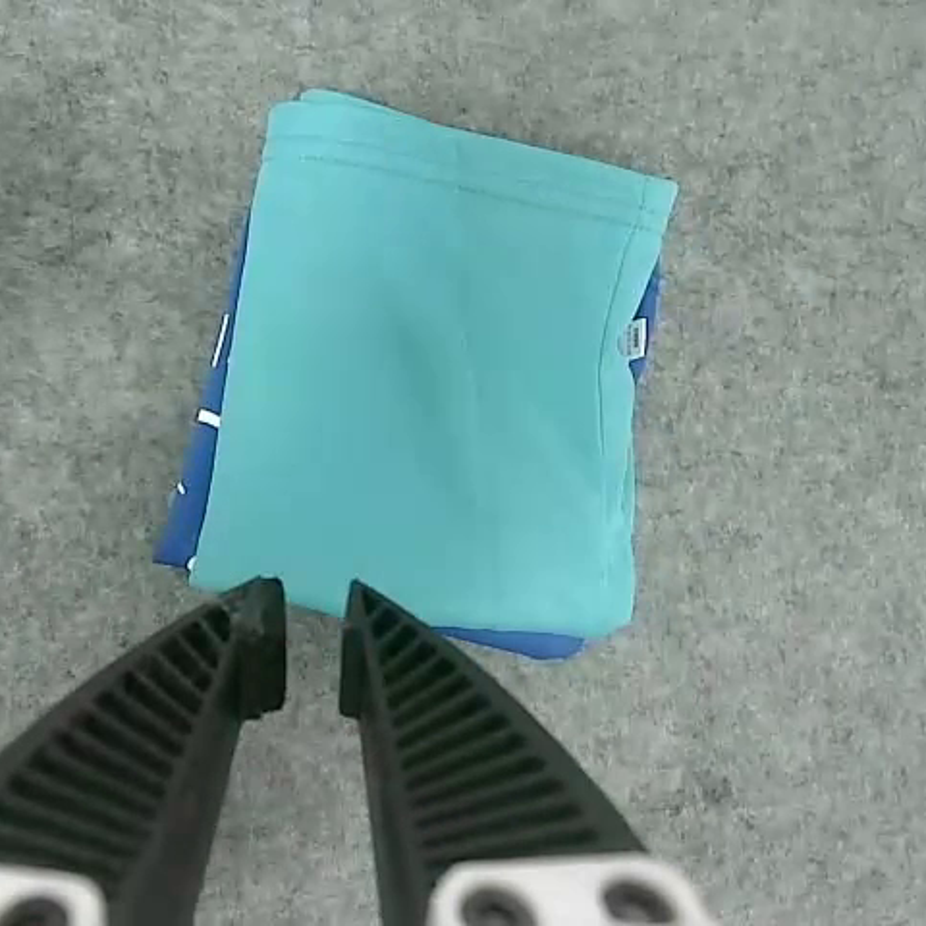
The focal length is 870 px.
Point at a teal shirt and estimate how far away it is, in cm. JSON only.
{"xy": [448, 386], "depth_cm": 28.7}
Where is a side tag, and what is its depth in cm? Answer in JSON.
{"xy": [631, 342], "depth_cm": 29.8}
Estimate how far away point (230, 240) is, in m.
0.319
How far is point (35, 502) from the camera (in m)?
0.297
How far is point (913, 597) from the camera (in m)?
0.373
